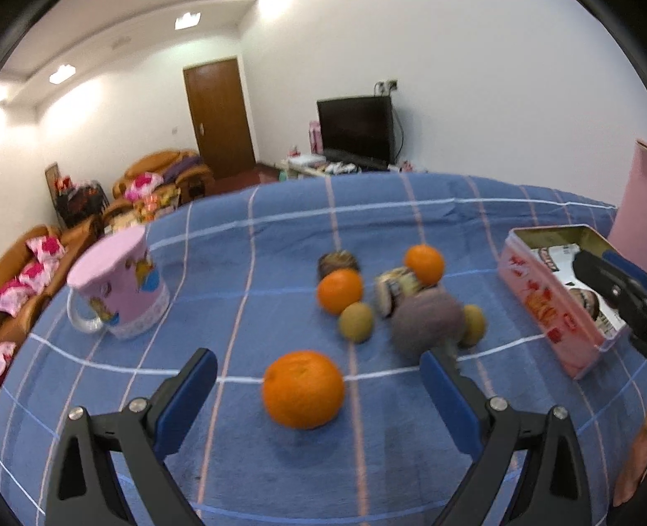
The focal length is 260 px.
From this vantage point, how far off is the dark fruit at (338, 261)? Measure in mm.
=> 225 millimetres
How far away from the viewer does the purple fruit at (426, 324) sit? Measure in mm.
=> 135 millimetres
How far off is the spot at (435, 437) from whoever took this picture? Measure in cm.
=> 11.0 centimetres
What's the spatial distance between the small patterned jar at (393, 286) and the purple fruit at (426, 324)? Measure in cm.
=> 4.9 centimetres
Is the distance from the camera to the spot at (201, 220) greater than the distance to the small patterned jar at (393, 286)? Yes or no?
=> Yes
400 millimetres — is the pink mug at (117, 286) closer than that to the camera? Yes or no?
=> Yes
